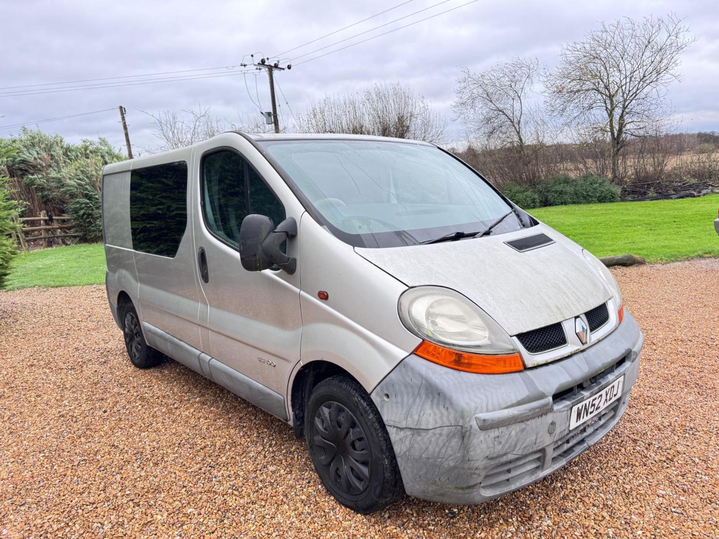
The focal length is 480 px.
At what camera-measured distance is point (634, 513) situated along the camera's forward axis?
2229 millimetres

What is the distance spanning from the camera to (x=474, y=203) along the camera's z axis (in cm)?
296

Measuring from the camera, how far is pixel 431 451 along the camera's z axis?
1.91 m

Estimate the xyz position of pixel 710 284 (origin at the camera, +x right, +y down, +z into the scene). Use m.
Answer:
(4.88, 0.21, 6.69)

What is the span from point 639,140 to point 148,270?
70.2ft

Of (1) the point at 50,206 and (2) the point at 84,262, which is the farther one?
(1) the point at 50,206

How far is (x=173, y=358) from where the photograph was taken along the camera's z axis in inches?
150

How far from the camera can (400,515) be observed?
90.1 inches

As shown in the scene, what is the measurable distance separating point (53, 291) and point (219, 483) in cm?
861

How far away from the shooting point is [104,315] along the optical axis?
7238mm

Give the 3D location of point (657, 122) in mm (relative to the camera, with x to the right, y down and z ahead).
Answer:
(12156, -6006, 19609)

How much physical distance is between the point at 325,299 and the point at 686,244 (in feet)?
32.6

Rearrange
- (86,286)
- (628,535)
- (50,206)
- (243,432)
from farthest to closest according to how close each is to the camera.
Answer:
(50,206)
(86,286)
(243,432)
(628,535)

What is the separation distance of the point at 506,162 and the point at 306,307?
20.6 m

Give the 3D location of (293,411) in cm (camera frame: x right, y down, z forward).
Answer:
(-36, 77, 260)

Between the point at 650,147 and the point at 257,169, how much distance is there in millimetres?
21537

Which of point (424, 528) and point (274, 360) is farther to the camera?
point (274, 360)

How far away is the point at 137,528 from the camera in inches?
93.0

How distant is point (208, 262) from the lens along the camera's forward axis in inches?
120

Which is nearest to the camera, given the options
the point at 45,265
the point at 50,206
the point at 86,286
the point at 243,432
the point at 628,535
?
the point at 628,535

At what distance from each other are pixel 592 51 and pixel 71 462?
2321cm

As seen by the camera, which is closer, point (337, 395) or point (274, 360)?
point (337, 395)

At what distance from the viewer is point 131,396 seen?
4035mm
